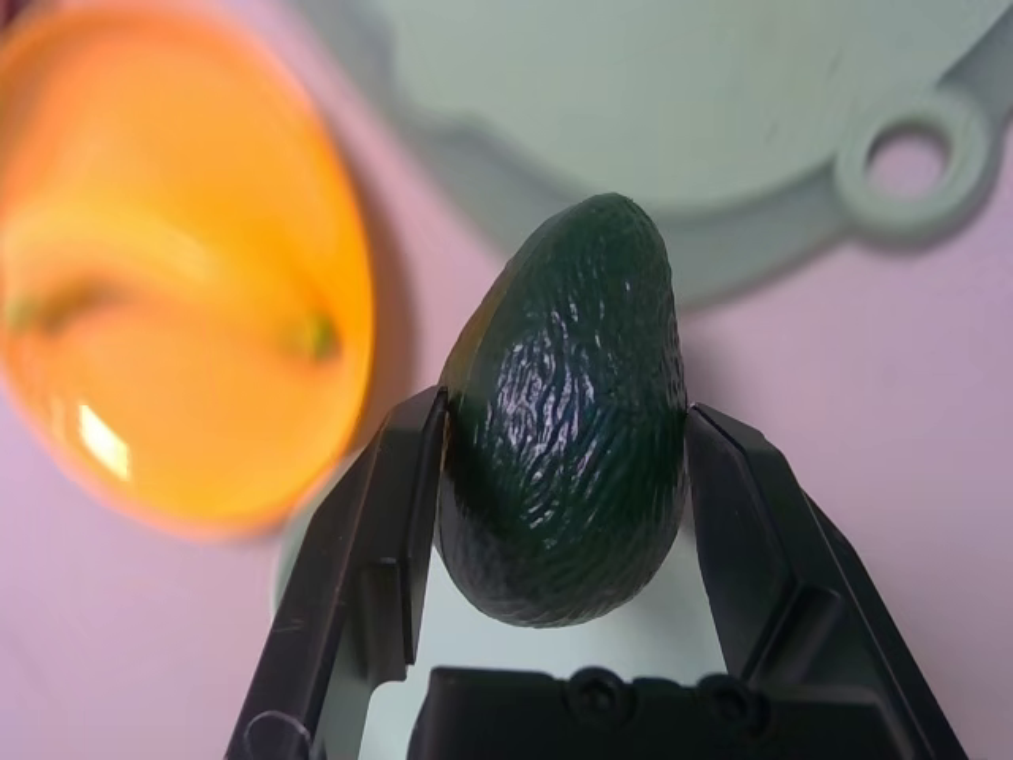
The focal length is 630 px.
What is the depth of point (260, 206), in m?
0.24
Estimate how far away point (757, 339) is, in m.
0.19
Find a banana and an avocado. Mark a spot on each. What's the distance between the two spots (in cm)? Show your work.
Banana: at (65, 269), depth ≈ 28.5 cm
Avocado: at (564, 490), depth ≈ 11.1 cm
Difference in the image plane ≈ 22.5 cm
Depth difference = 28.5 - 11.1 = 17.4 cm
Straight-line distance = sqrt(difference in the image plane^2 + depth difference^2) = sqrt(22.5^2 + 17.4^2) = 28.4 cm
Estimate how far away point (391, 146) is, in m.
0.22
